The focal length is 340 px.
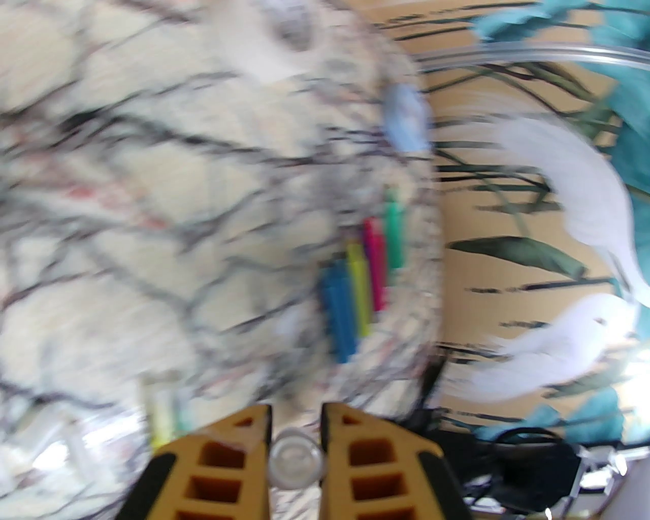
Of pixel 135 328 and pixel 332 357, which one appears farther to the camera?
pixel 332 357

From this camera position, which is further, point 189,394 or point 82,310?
point 189,394

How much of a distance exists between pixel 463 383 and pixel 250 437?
2.869 ft

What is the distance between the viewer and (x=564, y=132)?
1.652 ft

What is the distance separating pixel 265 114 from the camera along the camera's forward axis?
0.258 meters

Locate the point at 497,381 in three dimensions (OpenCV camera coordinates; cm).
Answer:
(52.0, 33.8, 69.6)

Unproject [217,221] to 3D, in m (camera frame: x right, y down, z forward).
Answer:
(-0.053, -0.019, 0.225)

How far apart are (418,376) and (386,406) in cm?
16.2

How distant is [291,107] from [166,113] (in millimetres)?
130

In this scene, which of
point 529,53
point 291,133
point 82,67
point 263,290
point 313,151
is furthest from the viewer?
point 529,53

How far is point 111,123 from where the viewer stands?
15.9 centimetres

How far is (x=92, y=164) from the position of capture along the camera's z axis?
0.153m

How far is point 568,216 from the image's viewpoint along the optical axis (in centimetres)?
53.9

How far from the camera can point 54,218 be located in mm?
137

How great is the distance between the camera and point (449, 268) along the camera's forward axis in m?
0.732

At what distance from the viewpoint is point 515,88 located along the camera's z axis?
1.803 ft

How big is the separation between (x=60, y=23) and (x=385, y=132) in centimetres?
41.7
